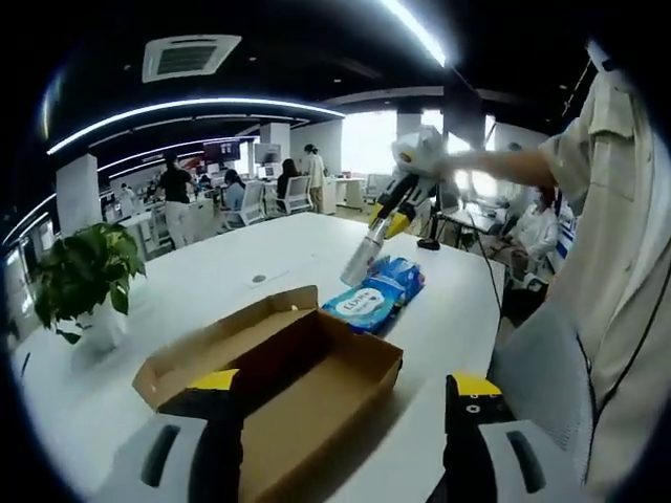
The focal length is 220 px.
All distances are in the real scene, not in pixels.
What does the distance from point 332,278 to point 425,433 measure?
460 millimetres

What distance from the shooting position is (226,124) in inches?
165.53

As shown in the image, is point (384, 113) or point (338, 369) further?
point (384, 113)

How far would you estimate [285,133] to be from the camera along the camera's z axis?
17.099ft

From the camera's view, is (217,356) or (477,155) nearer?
(217,356)

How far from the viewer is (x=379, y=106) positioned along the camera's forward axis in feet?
12.512

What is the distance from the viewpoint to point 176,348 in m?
0.290

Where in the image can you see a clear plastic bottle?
(361, 257)

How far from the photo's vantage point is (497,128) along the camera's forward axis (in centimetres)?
277.3

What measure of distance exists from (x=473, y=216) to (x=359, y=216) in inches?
131.89

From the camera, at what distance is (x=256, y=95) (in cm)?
290.1

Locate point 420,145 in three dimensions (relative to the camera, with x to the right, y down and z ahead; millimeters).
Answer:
(112, -193, 276)

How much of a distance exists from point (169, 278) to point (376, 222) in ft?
2.329

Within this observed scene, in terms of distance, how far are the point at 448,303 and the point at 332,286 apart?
30.1cm

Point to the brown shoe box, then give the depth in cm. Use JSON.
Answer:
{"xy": [294, 383], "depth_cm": 30.9}

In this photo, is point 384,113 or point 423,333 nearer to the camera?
point 423,333

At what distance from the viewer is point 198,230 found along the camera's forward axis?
2412 millimetres

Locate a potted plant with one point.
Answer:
[79,283]

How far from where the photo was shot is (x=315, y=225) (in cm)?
108.5

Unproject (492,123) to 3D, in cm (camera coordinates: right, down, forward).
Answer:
(276.2, -285.3, 274.3)
